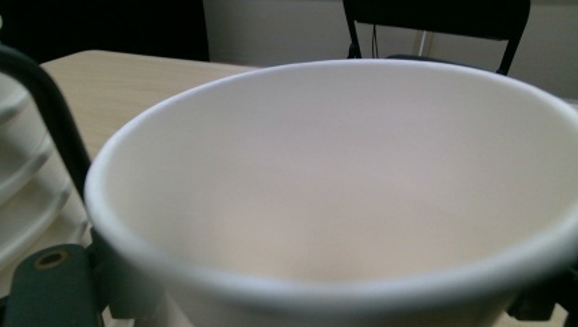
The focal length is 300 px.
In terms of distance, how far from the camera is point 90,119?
0.31 metres

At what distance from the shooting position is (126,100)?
0.34 meters

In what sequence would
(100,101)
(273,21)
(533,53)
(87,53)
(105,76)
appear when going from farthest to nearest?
(273,21)
(533,53)
(87,53)
(105,76)
(100,101)

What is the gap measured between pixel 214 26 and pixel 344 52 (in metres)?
0.74

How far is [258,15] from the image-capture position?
1468 mm

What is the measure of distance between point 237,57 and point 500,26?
50.95 inches

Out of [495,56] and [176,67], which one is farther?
[495,56]

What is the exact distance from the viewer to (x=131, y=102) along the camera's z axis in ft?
1.11

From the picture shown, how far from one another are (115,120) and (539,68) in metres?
1.43

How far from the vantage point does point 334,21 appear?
1.32 metres

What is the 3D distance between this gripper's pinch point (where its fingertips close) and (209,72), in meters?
0.34

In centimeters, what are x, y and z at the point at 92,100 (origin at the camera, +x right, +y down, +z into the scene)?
(-23.3, -7.5, 34.9)

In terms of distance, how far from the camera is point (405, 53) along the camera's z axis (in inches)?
48.78

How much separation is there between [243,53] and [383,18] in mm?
1004

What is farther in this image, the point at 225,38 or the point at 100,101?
the point at 225,38

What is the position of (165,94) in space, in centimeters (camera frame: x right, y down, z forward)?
(-14.6, -8.2, 35.2)

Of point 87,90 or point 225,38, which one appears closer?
point 87,90

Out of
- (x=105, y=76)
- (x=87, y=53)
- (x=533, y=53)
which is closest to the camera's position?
(x=105, y=76)

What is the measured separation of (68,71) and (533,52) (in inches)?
56.61

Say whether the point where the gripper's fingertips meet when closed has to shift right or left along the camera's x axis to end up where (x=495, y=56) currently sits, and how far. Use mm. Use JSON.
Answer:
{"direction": "right", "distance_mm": 774}

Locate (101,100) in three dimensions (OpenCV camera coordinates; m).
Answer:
(-0.221, -0.075, 0.348)

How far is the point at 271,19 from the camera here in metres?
1.45

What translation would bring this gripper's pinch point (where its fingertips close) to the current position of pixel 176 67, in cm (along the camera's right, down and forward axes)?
(-17.2, -14.6, 31.8)

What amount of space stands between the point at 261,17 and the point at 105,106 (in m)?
1.31

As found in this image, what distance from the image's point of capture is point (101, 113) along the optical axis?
1.045 feet

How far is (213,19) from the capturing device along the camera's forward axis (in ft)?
5.22
